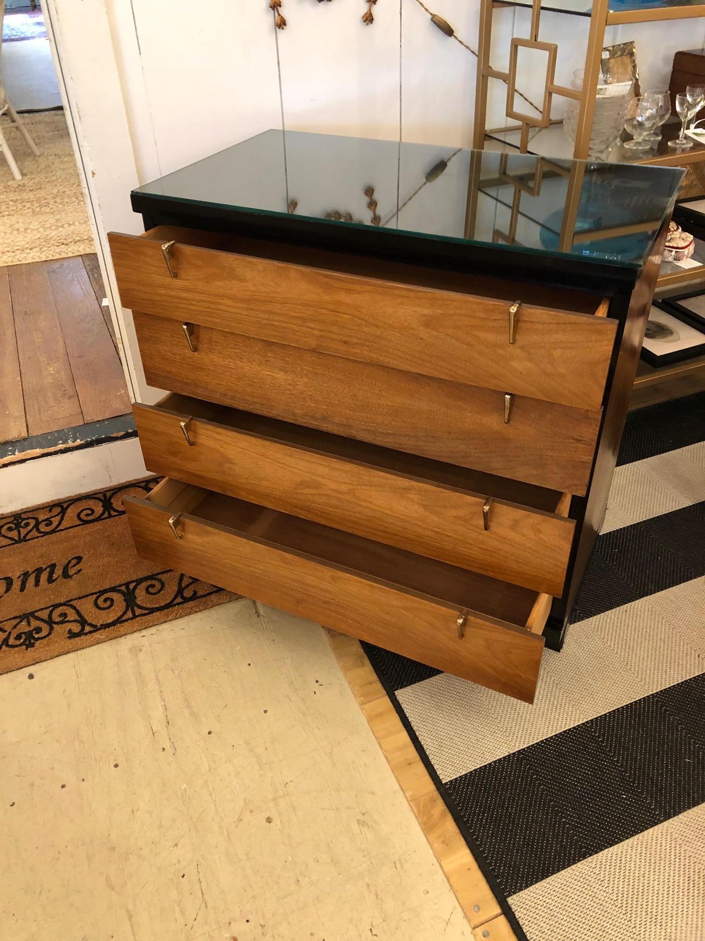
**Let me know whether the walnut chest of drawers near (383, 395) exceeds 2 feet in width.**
yep

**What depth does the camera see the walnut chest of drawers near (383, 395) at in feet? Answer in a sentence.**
Along the camera's viewing axis, the walnut chest of drawers near (383, 395) is 5.6 feet out.

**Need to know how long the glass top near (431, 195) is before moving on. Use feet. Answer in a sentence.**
Along its longest axis, the glass top near (431, 195) measures 2.8 feet.

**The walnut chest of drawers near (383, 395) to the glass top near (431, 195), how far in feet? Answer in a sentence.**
The direct distance between the walnut chest of drawers near (383, 395) and the glass top near (431, 195) works out to 1.1 feet.

